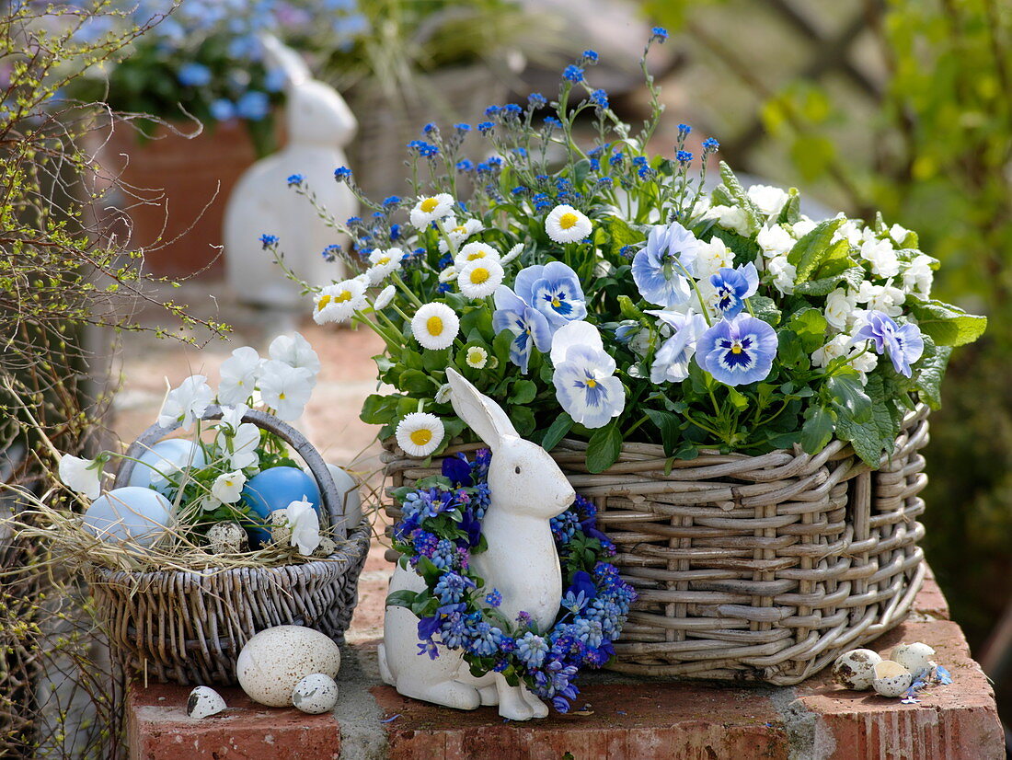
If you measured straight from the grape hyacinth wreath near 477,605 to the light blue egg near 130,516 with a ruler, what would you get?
Approx. 22.9cm.
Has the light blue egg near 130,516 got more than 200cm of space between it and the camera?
No.
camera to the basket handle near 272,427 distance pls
Approx. 111.9cm.
